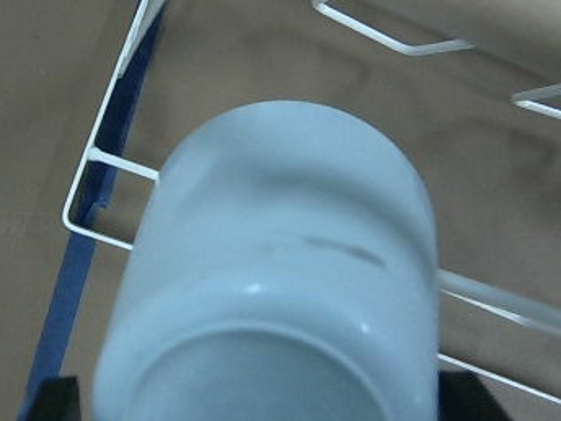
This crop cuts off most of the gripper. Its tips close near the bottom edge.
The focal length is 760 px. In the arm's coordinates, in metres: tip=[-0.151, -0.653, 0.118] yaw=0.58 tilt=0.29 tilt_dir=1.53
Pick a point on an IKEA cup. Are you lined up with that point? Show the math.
IKEA cup: at (268, 312)
Where the gripper would land: (254, 405)
Error right in the picture ≈ -0.008 m
Error up in the picture ≈ 0.024 m
Picture right, in the arm's axes = (cos(yaw), sin(yaw)) = (cos(0.58), sin(0.58)) = (0.836, 0.548)
Picture up, in the arm's axes = (-sin(yaw), cos(yaw)) = (-0.548, 0.836)
Move = error right × picture right + error up × picture up = -0.008 × (0.836, 0.548) + 0.024 × (-0.548, 0.836) = (-0.020, 0.016) m
New position = tip + move = (-0.151, -0.653) + (-0.020, 0.016) = (-0.171, -0.637) m
Length of the move = √((-0.020)² + 0.016²) = 0.026 m
Lined up (within 0.02 m)? 0.026 ≥ 0.02, so no
